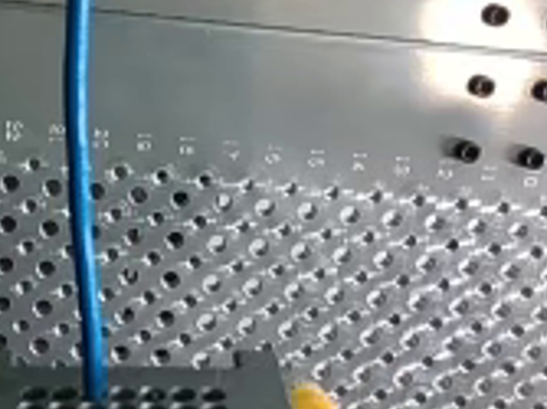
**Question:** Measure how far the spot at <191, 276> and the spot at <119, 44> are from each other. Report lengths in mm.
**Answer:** 114 millimeters.

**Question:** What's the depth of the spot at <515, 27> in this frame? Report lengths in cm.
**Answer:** 46.5 centimeters.

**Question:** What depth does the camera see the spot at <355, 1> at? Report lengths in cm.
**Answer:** 45.0 centimeters.

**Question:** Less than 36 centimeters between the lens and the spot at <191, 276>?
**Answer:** No.

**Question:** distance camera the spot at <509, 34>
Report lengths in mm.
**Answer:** 465 millimeters.

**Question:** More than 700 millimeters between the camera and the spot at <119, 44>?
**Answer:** No.

